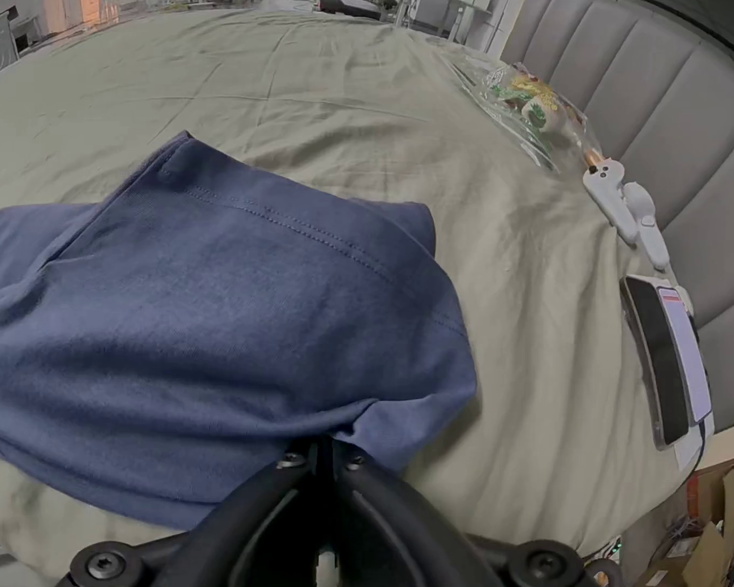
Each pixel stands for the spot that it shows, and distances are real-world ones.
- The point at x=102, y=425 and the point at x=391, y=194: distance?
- 20.8 centimetres
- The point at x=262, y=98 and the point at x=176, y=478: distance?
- 30.7 centimetres
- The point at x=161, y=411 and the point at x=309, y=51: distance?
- 49.0 centimetres
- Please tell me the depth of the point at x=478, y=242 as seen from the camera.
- 20.1 centimetres
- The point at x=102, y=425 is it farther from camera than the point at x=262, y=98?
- no
